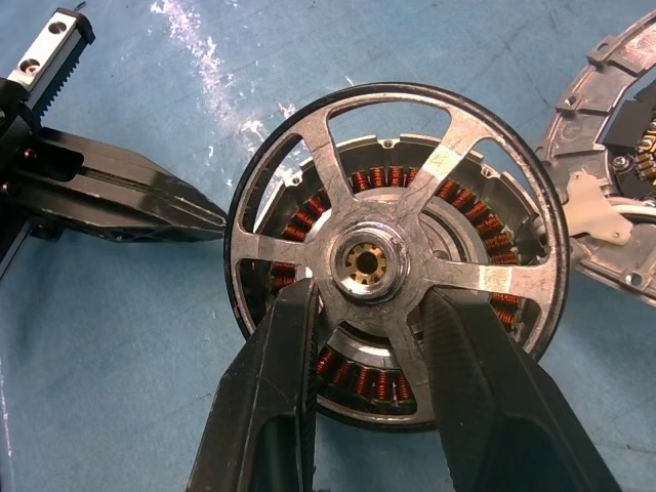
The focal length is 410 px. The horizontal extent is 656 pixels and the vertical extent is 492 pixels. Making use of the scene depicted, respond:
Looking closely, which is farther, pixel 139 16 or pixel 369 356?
pixel 139 16

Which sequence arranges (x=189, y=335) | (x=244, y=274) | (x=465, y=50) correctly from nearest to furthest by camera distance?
(x=244, y=274), (x=189, y=335), (x=465, y=50)

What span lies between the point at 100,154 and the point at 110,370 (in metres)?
0.086

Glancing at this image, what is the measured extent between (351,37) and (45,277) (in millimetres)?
188

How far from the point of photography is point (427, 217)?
127 mm

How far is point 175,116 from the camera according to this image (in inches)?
8.16

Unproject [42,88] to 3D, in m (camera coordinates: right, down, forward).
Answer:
(-0.113, -0.063, 0.162)

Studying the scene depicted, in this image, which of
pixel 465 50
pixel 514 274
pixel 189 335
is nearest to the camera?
pixel 514 274

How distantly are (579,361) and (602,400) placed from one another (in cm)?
1.3

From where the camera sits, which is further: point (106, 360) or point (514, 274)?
point (106, 360)

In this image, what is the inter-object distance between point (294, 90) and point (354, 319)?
144mm

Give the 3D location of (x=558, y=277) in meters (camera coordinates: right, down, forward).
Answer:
(0.052, 0.007, 0.090)

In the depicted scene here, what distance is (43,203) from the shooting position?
15.7 centimetres

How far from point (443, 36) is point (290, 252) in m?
0.160

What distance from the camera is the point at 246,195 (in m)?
0.105

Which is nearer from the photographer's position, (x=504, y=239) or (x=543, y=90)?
(x=504, y=239)

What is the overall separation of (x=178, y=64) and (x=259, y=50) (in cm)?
4.6

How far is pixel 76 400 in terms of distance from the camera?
15.8cm

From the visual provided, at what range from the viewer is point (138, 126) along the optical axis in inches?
8.21

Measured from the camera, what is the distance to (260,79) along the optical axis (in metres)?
0.209

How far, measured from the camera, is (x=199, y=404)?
5.83 inches

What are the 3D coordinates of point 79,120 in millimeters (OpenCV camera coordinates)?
(-131, -68, 217)

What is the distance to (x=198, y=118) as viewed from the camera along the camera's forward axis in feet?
0.672
